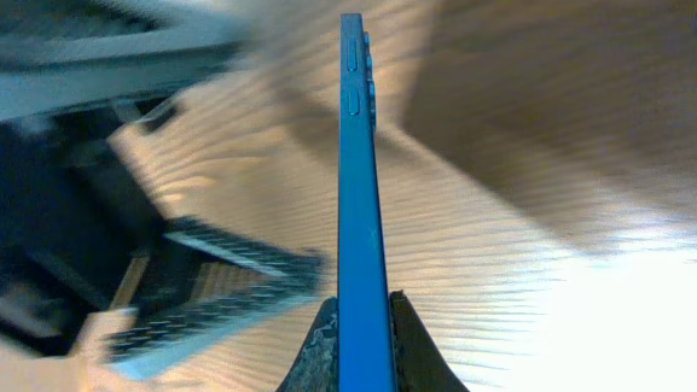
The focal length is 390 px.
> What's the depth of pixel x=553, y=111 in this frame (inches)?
6 inches
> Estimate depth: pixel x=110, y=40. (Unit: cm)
8 centimetres
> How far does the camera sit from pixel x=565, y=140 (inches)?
6 inches
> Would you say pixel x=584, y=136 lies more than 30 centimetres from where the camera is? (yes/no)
no
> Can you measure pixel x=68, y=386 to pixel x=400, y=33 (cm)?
75 centimetres
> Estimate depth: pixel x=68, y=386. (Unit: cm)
64 centimetres
